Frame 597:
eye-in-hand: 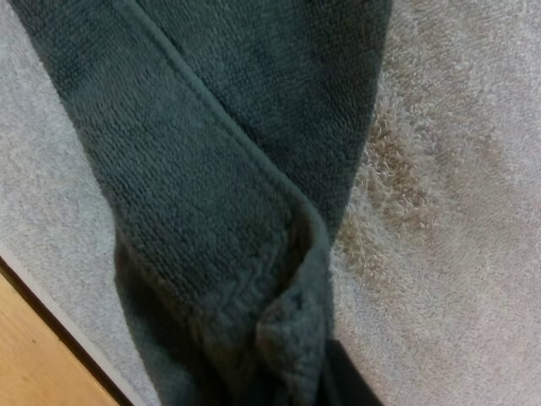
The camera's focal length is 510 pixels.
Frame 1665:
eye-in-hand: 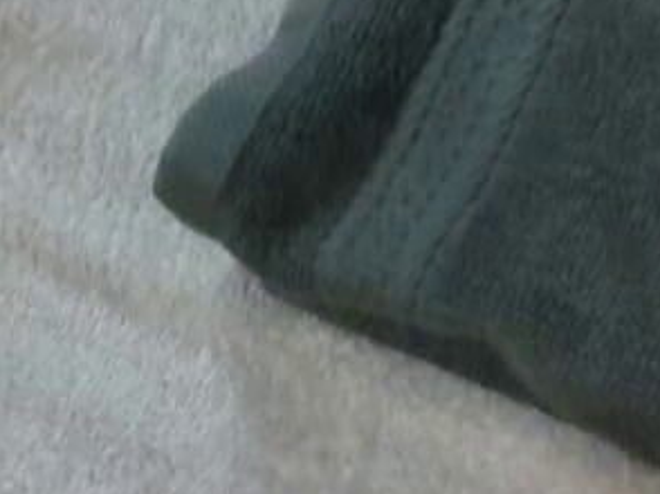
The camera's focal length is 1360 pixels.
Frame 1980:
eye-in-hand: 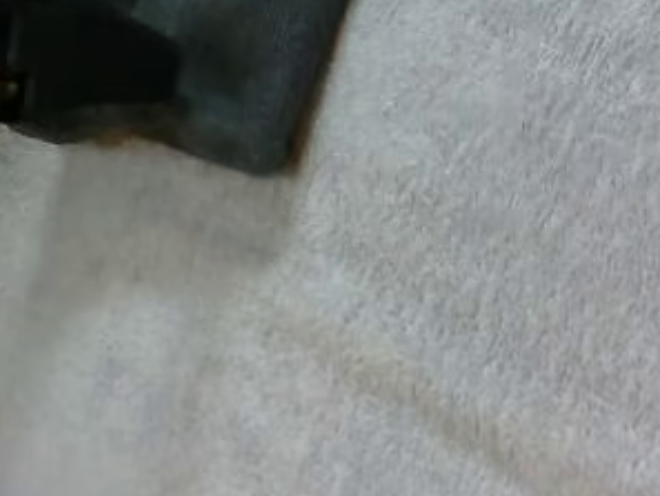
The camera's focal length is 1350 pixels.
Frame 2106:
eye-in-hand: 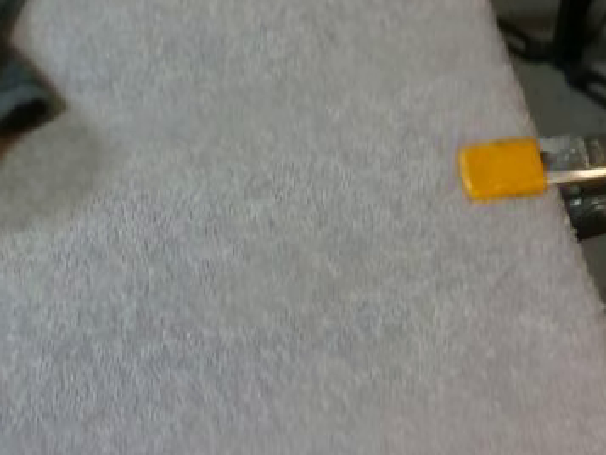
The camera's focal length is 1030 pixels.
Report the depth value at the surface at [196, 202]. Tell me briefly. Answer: I'd estimate 16.8 in.
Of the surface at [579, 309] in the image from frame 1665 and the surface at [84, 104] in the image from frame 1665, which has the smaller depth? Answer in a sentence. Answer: Pretty sure it's the surface at [579, 309] in the image from frame 1665.
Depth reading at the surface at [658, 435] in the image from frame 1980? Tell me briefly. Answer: 16.9 in from the camera.
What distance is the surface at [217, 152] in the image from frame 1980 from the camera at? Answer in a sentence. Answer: The camera is 21.6 in from the surface at [217, 152] in the image from frame 1980.
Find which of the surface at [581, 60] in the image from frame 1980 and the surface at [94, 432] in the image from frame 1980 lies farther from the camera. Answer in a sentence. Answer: The surface at [94, 432] in the image from frame 1980 is farther.
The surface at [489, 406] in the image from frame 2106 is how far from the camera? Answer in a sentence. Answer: The surface at [489, 406] in the image from frame 2106 sits about 15.4 in away.
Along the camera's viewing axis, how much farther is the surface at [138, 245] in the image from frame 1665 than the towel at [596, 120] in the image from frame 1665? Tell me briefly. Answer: My estimate is 3.5 in.
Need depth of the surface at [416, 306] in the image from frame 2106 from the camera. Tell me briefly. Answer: 16.0 in or so.
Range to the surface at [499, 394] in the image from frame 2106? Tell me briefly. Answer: Approximately 15.5 in.
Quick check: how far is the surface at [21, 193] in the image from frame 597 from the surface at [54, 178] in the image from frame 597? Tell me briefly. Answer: Roughly 0.9 in.
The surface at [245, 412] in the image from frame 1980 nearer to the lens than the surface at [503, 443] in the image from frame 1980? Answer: No.
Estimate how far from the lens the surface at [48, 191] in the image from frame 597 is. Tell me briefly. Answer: Estimated at 12.0 in.
